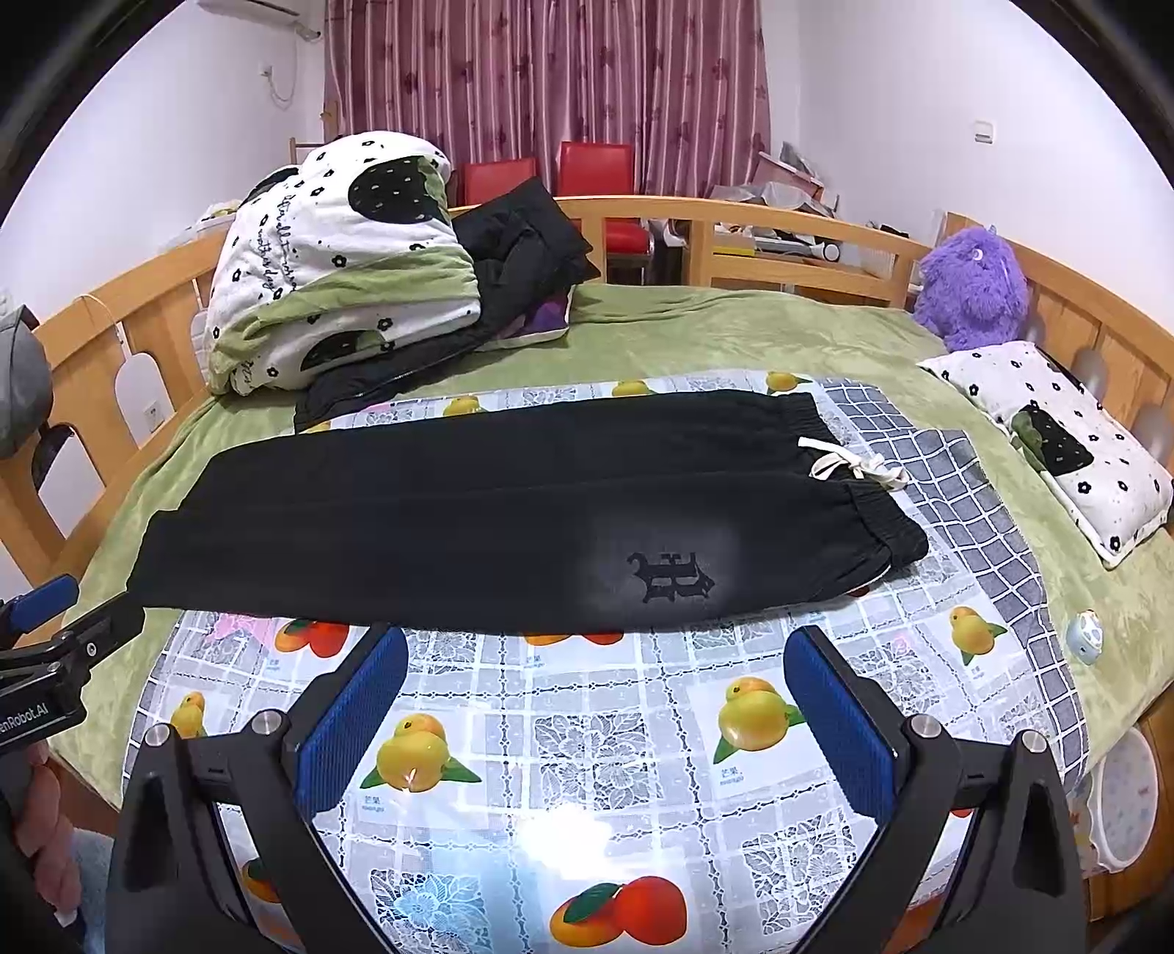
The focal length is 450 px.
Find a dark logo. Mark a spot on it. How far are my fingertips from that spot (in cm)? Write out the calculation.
Where the fingertips would meet: pixel (599, 624), depth ≈ 12.9 cm
Dark logo: pixel (687, 577), depth ≈ 38.1 cm
Forward = object depth - fingertip depth = 38.1 - 12.9 = 25.2 cm
Right of the fingertips ≈ 7.7 cm
Down from the fingertips ≈ 3.1 cm
Total distance = √(forward² + right² + down²) = √(25.2² + 7.7² + 3.1²) = 26.5 cm
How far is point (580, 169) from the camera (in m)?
1.762
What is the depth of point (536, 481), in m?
0.485
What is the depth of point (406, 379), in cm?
70.4
